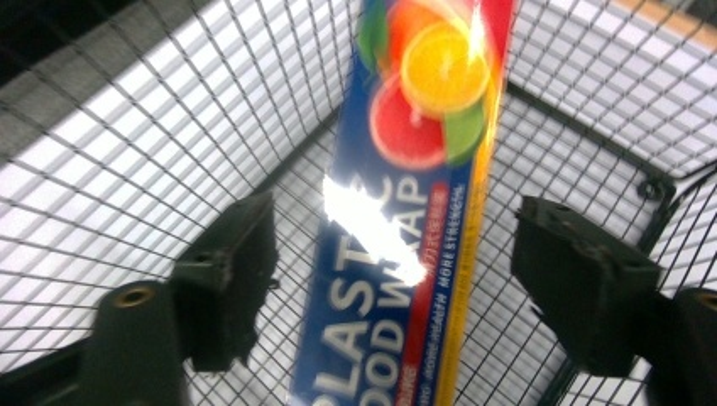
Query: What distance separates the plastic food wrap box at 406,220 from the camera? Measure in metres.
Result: Around 0.12 m
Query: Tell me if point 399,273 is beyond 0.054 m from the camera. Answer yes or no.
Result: Yes
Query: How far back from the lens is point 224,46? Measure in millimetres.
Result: Around 150 mm
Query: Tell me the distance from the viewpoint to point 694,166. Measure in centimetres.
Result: Around 21 cm
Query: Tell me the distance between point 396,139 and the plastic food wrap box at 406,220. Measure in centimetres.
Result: Around 3 cm
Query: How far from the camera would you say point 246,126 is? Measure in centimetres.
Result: Around 19 cm
